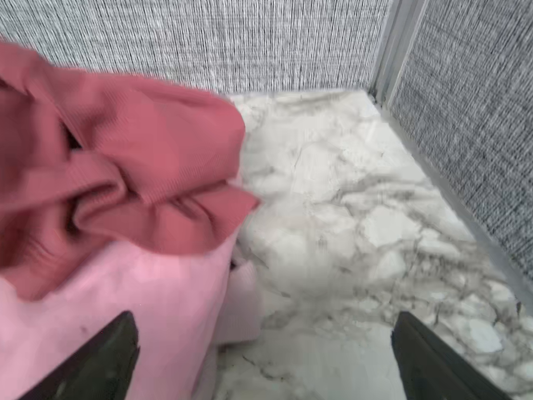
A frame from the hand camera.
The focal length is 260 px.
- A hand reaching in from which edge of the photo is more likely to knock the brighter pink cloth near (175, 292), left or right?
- Left
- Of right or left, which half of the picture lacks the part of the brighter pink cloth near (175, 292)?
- Right
